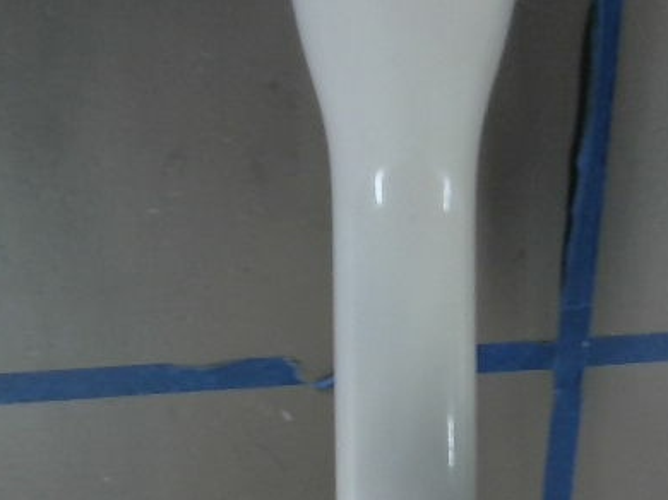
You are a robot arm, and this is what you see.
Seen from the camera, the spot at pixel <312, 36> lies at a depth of 14.0 cm.
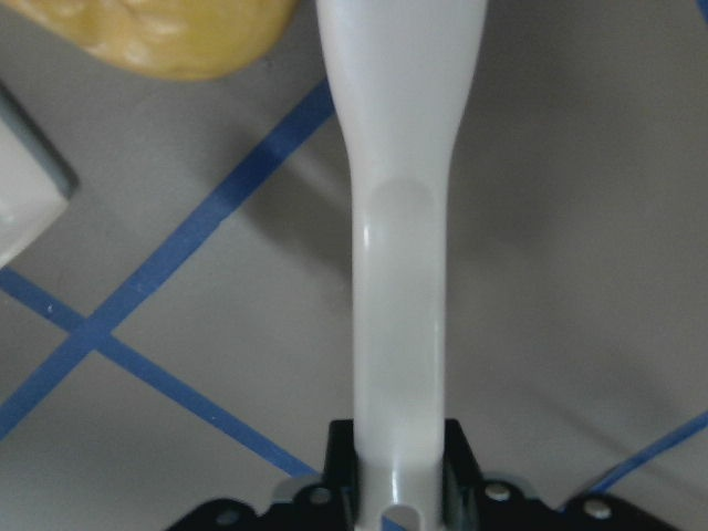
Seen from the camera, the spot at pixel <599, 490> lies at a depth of 27.0 cm.
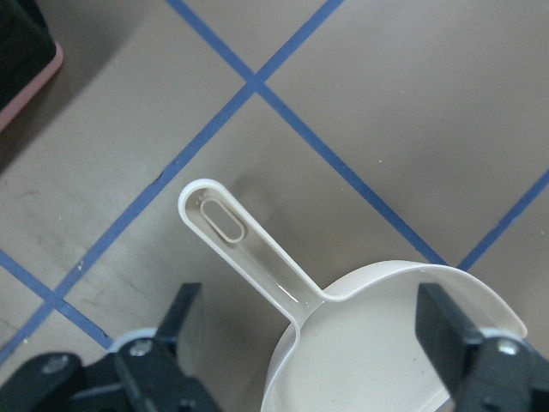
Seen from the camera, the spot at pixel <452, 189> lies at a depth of 34.8 cm.
